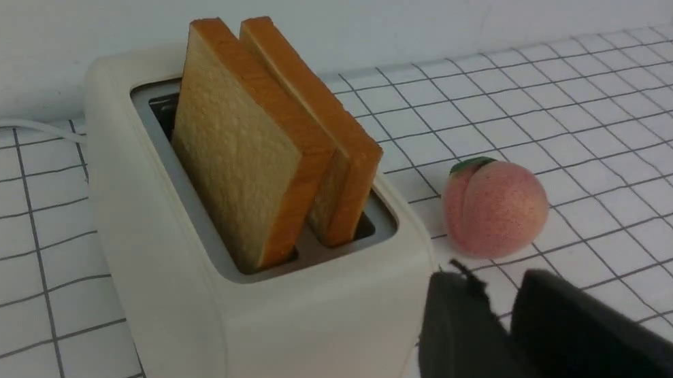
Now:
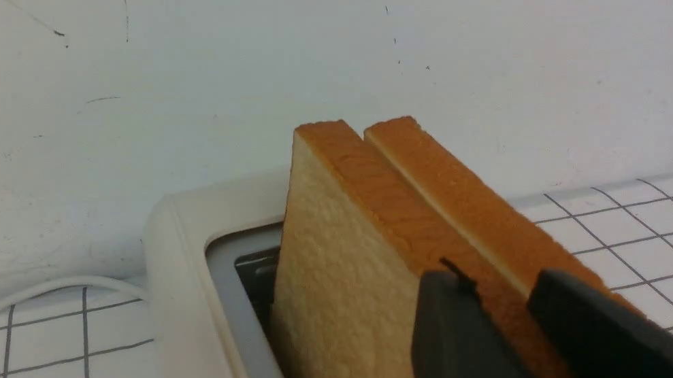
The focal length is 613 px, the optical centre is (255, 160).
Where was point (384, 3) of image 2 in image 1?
out of view
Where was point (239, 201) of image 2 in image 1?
[150, 63]
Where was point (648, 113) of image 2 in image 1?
[453, 7]
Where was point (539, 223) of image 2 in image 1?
[368, 89]
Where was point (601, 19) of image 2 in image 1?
out of view
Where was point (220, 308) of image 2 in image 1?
[142, 127]
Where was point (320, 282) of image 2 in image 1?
[201, 110]
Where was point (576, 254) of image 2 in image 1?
[389, 112]
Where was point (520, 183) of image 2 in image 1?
[356, 57]
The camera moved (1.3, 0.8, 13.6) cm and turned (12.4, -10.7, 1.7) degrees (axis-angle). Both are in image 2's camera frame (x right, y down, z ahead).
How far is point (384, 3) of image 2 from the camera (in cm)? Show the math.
Same point in image 1: out of view, so can't triangulate
Depth by eye ~ 40.3 cm
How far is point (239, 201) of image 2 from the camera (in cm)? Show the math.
Same point in image 1: (150, 63)
Lens distortion: small
Corrected for the turn = (150, 63) rotated by (-12.4, 10.7, -1.7) degrees = (266, 199)
Parallax in x = 266 - 239 = 27 px
Pixels from centre = 266 - 255 = 11 px
Depth = (focal length * move right - pixels from centre * move ahead) / parallax = (613 * 1.3 - 11 * 13.6) / 27 = (796.9 - 149.6) / 27 = 647.3 / 27 = 24.0 cm
